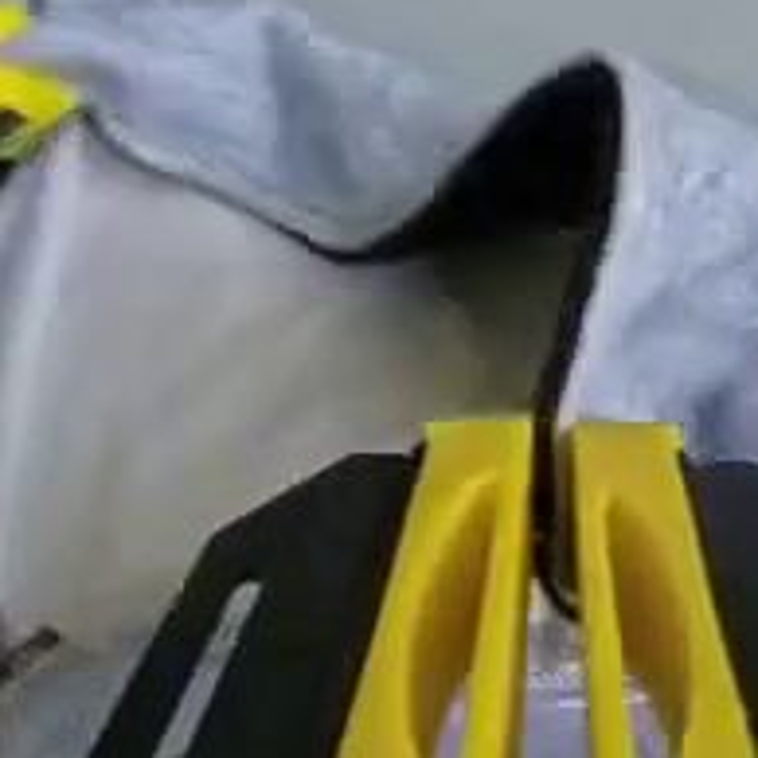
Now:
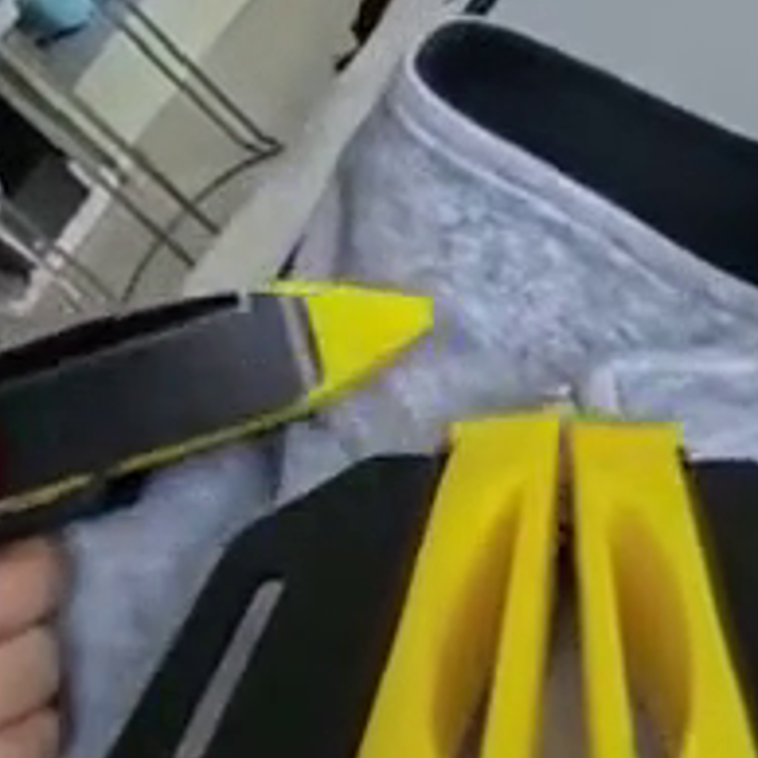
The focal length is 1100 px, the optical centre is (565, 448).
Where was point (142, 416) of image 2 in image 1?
moved
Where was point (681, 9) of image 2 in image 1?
out of view
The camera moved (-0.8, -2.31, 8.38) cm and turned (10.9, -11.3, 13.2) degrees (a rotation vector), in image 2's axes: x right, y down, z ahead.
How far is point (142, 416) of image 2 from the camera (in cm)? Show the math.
In image 1: it moved, so can't triangulate
Depth ≈ 19.8 cm
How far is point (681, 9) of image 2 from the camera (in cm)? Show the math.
In image 1: out of view, so can't triangulate
Depth ≈ 34.1 cm
